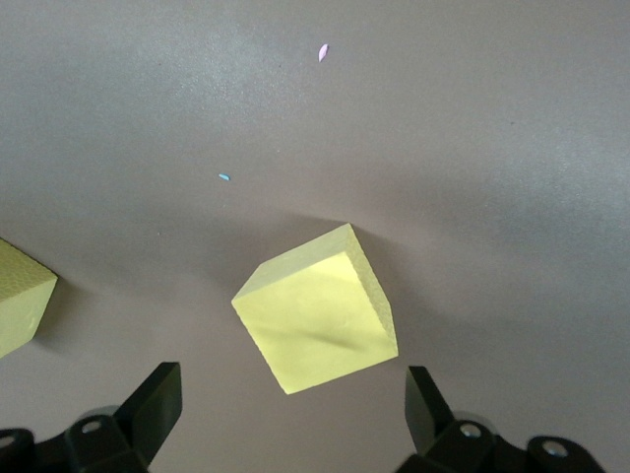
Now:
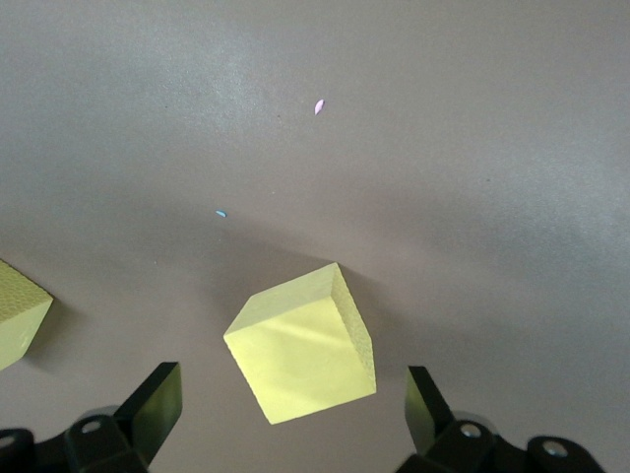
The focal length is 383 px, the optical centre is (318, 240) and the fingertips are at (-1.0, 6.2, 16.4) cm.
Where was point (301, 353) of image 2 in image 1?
[316, 316]
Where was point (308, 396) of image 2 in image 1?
[325, 362]
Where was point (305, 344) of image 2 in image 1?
[319, 307]
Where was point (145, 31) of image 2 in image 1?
out of view
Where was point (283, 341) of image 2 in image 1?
[295, 304]
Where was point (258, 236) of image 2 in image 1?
[265, 200]
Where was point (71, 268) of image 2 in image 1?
[73, 244]
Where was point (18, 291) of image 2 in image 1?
[20, 269]
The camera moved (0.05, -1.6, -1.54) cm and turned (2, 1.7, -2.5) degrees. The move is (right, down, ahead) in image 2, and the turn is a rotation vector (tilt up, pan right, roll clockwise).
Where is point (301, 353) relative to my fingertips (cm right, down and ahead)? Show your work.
Match in image 1: (316, 316)
Lens distortion: small
Corrected for the turn = (316, 316) rotated by (-2, -1.7, 2.5) degrees = (301, 330)
Parallax in y = 330 - 353 = -23 px
Pixels from centre = 330 - 240 = 90 px
Depth = (focal length * move down - pixels from centre * move ahead) / parallax = (383 * (-1.6) - 90 * (-1.54)) / (-23) = (-612.8 - (-138.6)) / (-23) = -474.2 / (-23) = 20.6 cm
Right of the camera = (x - centre x) * depth / focal length = (301 - 318) * 20.6 / 383 = -0.9 cm
Down from the camera = (y - centre y) * depth / focal length = (353 - 240) * 20.6 / 383 = 6.1 cm
From the fingertips = (right, down, depth) - fingertips = (-0.9, 6.1, 20.6) - (-1.0, 6.2, 16.4) = (0.1, -0.1, 4.2) cm
Between the fingers? no
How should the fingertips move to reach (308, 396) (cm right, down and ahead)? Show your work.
Match in image 1: (325, 362)
Lens distortion: small
Corrected for the turn = (325, 362) rotated by (-2, -1.7, 2.5) degrees = (308, 377)
Parallax in y = 377 - 396 = -19 px
Pixels from centre = 377 - 240 = 137 px
Depth = (focal length * move down - pixels from centre * move ahead) / parallax = (383 * (-1.6) - 137 * (-1.54)) / (-19) = (-612.8 - (-210.98)) / (-19) = -401.82 / (-19) = 21.1 cm
Right of the camera = (x - centre x) * depth / focal length = (308 - 318) * 21.1 / 383 = -0.6 cm
Down from the camera = (y - centre y) * depth / focal length = (396 - 240) * 21.1 / 383 = 8.6 cm
From the fingertips = (right, down, depth) - fingertips = (-0.6, 8.6, 21.1) - (-1.0, 6.2, 16.4) = (0.4, 2.4, 4.7) cm
Between the fingers? no
